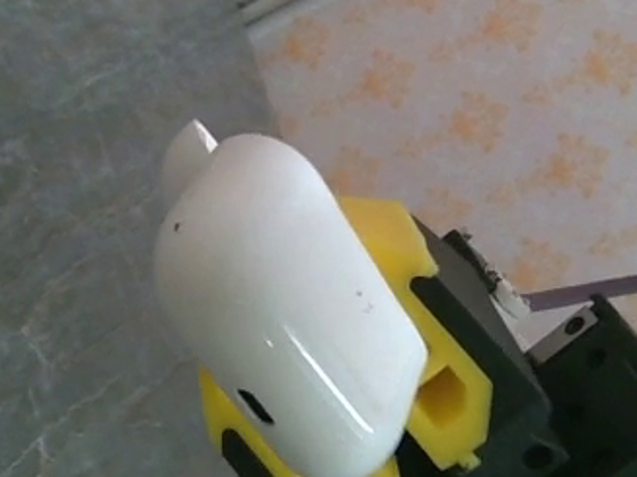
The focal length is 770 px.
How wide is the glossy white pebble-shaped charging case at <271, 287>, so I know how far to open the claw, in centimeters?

3.1

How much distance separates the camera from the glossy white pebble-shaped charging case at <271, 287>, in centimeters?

11.2

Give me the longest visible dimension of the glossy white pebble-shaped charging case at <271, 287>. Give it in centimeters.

6.6

